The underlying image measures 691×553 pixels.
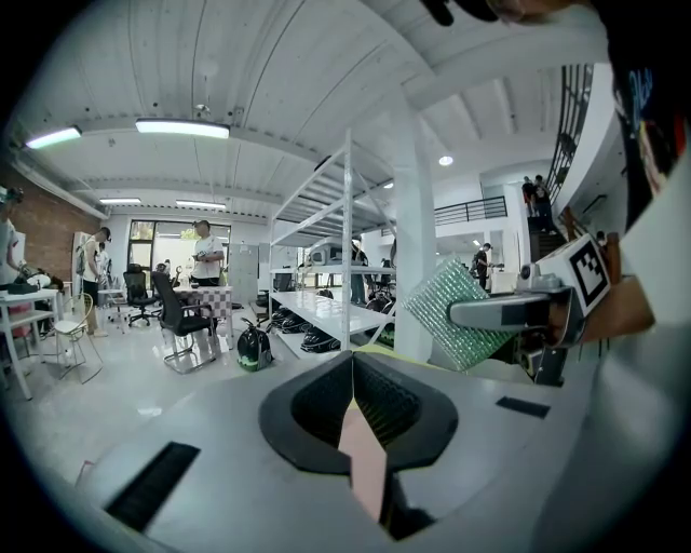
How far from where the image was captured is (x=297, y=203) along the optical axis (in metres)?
1.984

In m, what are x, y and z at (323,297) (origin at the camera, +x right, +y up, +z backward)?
(-0.373, -0.339, -2.270)

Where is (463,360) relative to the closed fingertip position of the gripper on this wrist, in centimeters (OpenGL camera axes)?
(12.7, -5.0, -4.7)

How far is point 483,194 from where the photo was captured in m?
5.412

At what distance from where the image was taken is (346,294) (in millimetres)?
950

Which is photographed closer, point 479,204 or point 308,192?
point 308,192

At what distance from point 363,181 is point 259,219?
5.191 meters

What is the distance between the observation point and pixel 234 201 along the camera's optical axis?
375.7cm

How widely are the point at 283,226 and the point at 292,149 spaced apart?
325.0 centimetres

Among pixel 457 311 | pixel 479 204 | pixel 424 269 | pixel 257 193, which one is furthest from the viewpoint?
pixel 479 204

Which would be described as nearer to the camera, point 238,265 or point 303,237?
point 303,237

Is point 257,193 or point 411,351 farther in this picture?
point 257,193

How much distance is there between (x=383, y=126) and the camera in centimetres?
158.0

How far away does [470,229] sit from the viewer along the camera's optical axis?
551.9 cm

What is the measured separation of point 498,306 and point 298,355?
173.9 centimetres

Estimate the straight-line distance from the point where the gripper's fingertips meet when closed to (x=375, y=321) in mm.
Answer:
1236

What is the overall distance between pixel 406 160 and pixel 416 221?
54.0cm

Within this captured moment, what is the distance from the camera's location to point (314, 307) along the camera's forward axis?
1.725 metres

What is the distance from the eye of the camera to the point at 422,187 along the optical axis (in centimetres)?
108.4

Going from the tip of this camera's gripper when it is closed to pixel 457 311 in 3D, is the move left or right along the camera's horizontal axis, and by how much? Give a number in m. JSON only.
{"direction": "right", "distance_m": 0.103}

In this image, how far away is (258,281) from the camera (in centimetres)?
498.6

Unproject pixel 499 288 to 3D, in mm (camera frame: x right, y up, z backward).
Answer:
(3072, -314, -2641)

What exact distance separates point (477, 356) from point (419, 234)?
1.050 meters

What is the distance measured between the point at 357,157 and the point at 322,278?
6.465 meters

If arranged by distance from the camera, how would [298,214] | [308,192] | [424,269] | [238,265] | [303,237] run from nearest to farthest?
1. [424,269]
2. [308,192]
3. [303,237]
4. [298,214]
5. [238,265]

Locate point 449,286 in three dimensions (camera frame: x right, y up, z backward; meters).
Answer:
(0.109, -0.014, -0.161)

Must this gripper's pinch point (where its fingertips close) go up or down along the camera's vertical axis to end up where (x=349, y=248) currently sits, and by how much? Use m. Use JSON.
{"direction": "up", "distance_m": 0.201}
